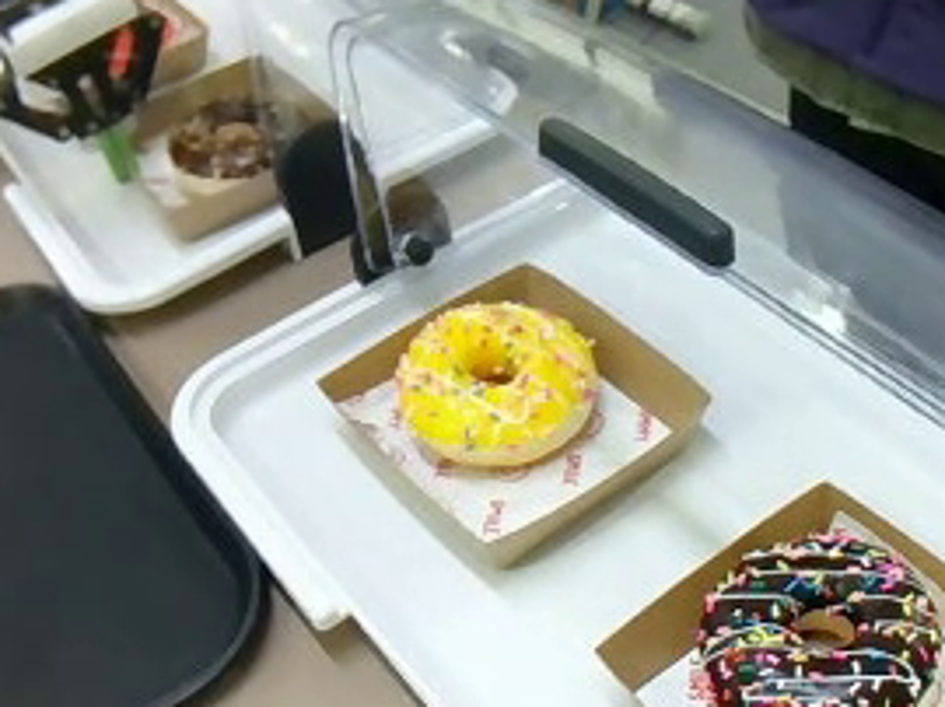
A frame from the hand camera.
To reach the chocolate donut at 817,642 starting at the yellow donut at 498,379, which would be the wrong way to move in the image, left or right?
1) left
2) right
1
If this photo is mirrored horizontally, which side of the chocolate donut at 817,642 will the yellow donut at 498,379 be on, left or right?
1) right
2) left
1
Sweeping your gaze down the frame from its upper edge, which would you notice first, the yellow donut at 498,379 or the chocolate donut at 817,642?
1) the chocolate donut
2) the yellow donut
2
